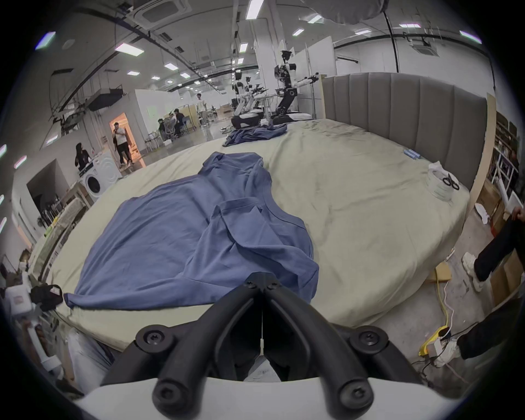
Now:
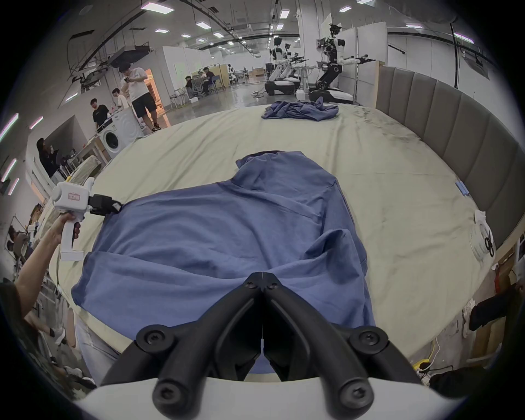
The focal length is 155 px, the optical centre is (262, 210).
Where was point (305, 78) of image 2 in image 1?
[268, 107]
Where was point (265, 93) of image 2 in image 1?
[232, 128]
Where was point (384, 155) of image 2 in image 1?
[324, 149]
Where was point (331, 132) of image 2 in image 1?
[277, 144]
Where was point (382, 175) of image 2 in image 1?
[319, 162]
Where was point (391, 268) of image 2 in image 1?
[328, 219]
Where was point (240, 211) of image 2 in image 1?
[199, 205]
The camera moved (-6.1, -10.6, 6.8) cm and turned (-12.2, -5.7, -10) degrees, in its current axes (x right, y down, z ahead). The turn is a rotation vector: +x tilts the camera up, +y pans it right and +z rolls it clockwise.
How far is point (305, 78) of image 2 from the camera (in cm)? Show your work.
Same point in image 1: (268, 107)
Lens distortion: too large to triangulate
Depth by eye ≈ 278.6 cm
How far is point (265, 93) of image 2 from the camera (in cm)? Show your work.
Same point in image 1: (232, 128)
Lens distortion: too large to triangulate
Depth by eye ≈ 332.9 cm
